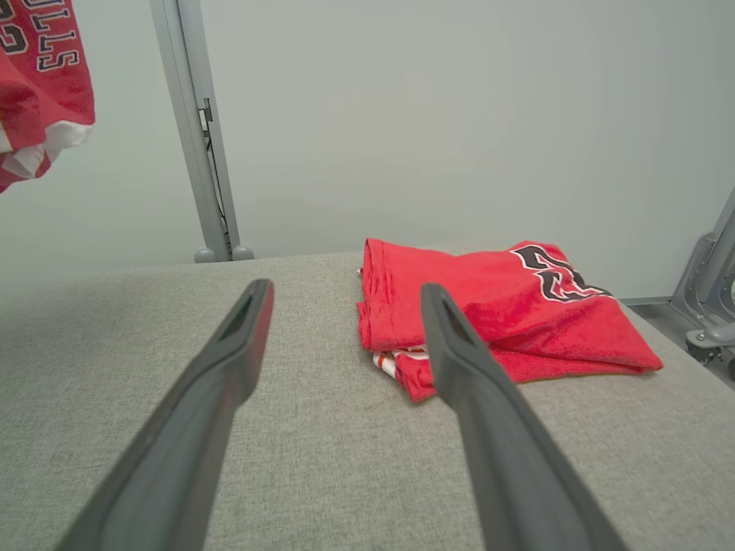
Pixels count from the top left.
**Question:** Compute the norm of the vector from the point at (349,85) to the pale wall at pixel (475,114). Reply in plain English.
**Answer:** About 0.219 m, straight-line.

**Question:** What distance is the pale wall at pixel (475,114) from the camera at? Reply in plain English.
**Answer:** Looks like 0.636 m.

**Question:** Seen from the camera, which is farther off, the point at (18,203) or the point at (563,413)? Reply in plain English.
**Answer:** It's the point at (18,203).

